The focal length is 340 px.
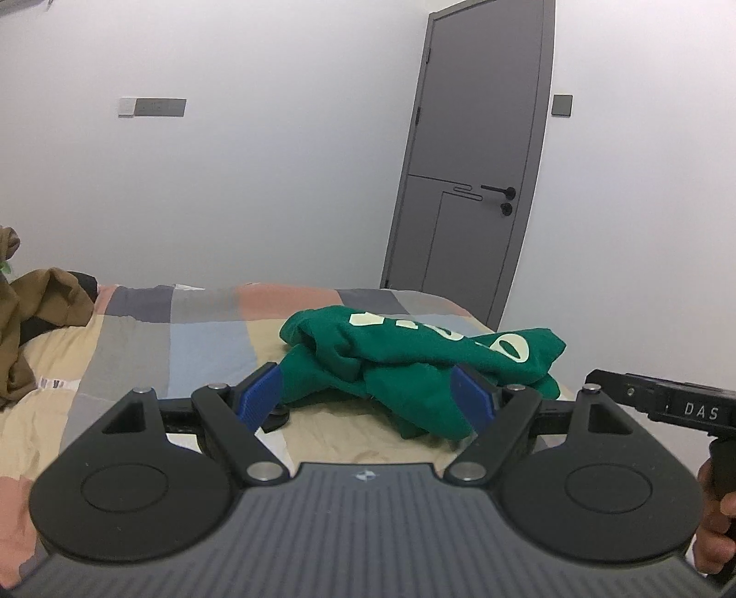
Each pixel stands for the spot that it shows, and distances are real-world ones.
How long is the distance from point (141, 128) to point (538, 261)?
1890 millimetres

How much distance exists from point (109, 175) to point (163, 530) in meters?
1.852

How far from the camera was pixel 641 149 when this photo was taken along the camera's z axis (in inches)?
31.61

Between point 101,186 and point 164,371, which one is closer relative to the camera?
point 164,371

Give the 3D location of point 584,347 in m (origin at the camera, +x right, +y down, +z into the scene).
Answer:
(0.766, 0.190, 1.047)

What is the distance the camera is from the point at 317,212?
1.918 m

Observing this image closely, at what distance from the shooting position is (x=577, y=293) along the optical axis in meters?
1.078

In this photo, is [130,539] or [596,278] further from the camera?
[596,278]

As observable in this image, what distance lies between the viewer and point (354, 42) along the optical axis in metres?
1.597

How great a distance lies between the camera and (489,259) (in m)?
1.478

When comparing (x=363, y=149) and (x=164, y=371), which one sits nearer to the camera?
(x=164, y=371)

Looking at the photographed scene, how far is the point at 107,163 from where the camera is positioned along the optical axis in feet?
4.058

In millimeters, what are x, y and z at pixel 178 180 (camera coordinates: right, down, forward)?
(-949, -570, 1474)

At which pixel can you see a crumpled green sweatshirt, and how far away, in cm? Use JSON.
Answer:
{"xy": [414, 364], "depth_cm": 53.4}

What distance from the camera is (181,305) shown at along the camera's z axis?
0.719 m

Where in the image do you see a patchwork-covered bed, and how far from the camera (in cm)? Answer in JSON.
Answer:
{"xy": [193, 341], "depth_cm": 63.4}

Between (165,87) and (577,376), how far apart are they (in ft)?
7.162

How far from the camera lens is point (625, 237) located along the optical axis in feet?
2.950

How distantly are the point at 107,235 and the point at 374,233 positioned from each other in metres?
1.567
